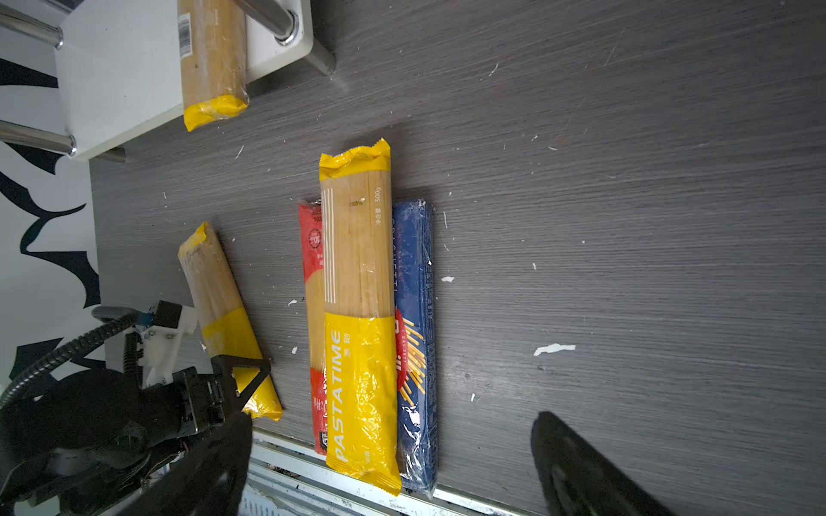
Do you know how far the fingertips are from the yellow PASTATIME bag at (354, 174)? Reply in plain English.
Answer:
Distance from the claw tips to the yellow PASTATIME bag at (354, 174) is estimated at 23.1 centimeters.
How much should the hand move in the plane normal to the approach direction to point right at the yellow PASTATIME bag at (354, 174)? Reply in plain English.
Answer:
The sideways and vertical offset from the gripper's axis to the yellow PASTATIME bag at (354, 174) is 4.8 centimeters to the left and 3.1 centimeters up.
